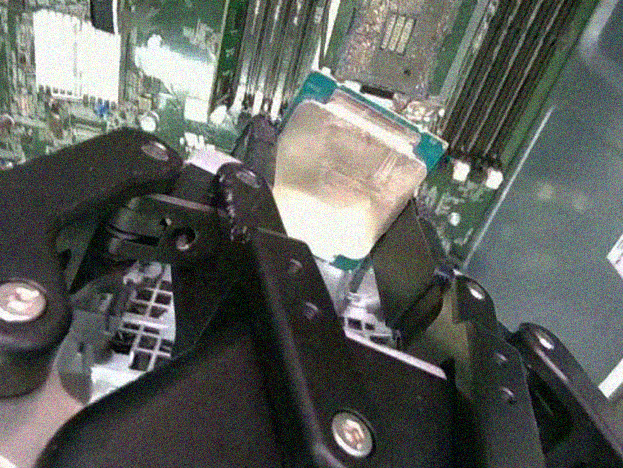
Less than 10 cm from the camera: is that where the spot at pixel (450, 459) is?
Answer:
Yes
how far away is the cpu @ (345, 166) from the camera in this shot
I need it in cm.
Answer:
14.1 cm
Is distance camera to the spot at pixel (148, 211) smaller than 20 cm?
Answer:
Yes
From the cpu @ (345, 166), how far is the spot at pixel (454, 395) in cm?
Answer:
7.1 cm
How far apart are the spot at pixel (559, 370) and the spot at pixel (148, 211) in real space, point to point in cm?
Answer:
8.8 cm
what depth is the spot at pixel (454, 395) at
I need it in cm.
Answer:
8.9 cm
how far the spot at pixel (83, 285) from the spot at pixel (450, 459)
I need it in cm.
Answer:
6.9 cm
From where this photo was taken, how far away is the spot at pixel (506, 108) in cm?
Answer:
28.1 cm
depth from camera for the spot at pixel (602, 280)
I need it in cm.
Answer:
21.4 cm
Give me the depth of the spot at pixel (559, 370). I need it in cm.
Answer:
10.4 cm
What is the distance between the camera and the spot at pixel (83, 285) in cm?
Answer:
9.3 cm
